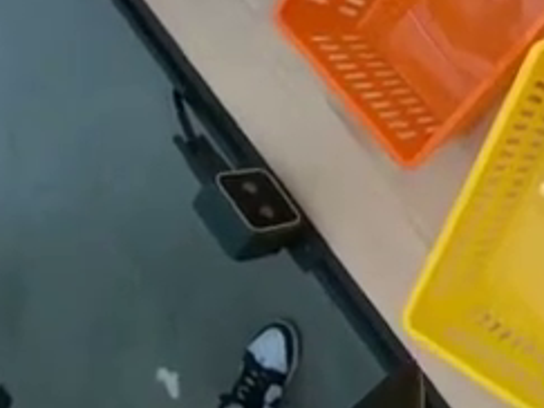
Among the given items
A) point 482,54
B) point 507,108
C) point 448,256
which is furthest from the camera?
point 482,54

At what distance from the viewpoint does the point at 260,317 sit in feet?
5.322

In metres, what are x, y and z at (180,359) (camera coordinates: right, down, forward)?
(-0.210, 0.372, 1.790)

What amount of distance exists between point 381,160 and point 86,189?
1.602m

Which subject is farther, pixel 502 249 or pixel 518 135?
pixel 502 249

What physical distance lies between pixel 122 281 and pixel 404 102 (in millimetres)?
1587

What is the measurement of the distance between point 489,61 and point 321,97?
0.356 ft

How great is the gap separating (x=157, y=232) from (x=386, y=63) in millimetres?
1437

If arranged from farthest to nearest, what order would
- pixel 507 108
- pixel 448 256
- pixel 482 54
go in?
pixel 482 54 > pixel 448 256 > pixel 507 108

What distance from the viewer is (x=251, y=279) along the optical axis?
5.352 ft

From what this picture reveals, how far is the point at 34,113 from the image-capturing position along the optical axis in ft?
6.666

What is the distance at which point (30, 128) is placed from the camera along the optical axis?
80.75 inches

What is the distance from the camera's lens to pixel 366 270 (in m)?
0.432

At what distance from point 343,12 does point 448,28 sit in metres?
0.058

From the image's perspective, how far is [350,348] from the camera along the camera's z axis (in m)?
1.476

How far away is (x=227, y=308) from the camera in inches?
66.22

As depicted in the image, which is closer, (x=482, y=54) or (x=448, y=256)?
(x=448, y=256)

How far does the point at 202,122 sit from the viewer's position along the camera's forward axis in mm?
501

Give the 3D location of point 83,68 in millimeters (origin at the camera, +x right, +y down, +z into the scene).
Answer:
(-430, -317, 1901)

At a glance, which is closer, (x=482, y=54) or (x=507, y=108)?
(x=507, y=108)

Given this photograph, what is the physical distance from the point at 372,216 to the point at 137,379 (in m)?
1.576

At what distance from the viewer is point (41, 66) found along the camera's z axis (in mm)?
1998

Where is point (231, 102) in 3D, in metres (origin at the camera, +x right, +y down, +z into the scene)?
(-0.023, -0.064, 0.485)
